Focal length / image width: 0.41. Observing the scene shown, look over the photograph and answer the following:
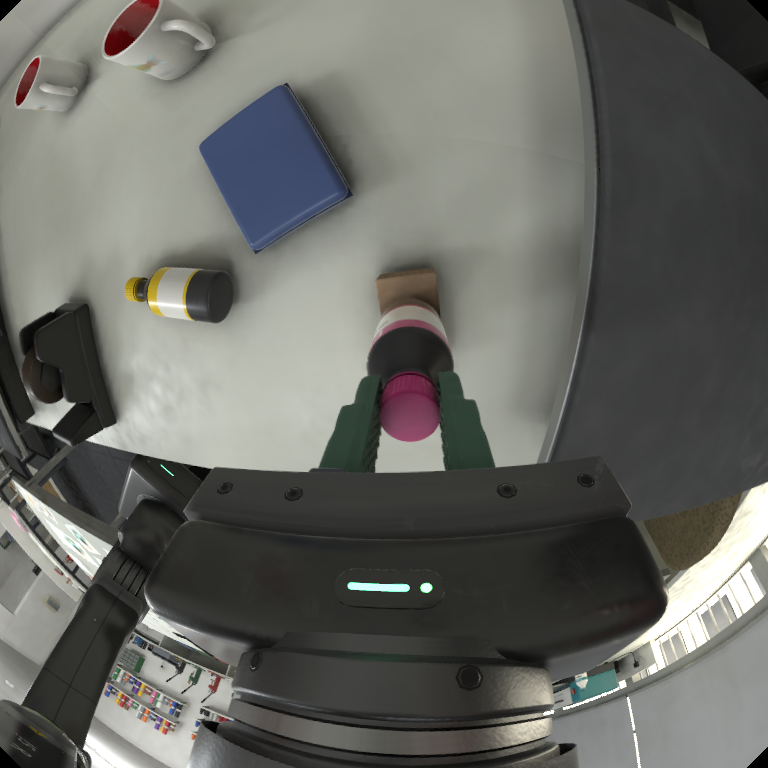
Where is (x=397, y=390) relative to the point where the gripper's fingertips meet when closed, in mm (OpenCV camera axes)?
(-8, -1, -25)

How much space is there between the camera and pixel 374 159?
23.1cm

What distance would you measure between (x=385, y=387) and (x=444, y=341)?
0.172ft

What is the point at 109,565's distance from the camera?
0.338 m

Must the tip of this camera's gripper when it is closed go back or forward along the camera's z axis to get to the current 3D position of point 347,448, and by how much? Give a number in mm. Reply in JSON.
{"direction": "back", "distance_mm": 56}

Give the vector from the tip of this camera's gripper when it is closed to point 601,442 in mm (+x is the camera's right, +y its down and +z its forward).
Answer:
(149, 40, 33)

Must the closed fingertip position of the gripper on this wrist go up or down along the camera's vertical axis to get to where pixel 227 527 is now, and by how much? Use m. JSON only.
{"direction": "down", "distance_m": 0.030}

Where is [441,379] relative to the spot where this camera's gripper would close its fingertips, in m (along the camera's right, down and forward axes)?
(0.014, -0.006, -0.014)

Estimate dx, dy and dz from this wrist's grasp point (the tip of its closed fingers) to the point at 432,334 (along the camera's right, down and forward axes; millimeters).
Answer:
(14, -31, 13)

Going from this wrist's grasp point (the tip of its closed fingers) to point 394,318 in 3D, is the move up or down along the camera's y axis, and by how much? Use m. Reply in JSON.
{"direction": "up", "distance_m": 0.045}

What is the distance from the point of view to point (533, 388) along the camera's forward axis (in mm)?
318

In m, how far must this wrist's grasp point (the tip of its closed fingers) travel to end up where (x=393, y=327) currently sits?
0.041

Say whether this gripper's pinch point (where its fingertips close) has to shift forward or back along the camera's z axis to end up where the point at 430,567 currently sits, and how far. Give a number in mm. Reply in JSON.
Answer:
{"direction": "back", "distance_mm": 113}

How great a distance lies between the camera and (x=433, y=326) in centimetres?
18.9

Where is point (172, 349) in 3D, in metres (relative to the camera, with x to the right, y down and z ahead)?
(-0.263, -0.043, 0.334)

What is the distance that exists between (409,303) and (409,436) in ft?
0.391

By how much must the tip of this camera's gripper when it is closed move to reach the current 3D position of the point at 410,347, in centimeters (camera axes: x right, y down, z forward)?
(0.1, -2.3, 0.6)

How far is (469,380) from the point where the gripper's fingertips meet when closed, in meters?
0.174

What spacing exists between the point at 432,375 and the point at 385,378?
0.083ft

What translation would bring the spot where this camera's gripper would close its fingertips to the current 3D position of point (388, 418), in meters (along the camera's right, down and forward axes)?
(-0.012, 0.012, -0.021)
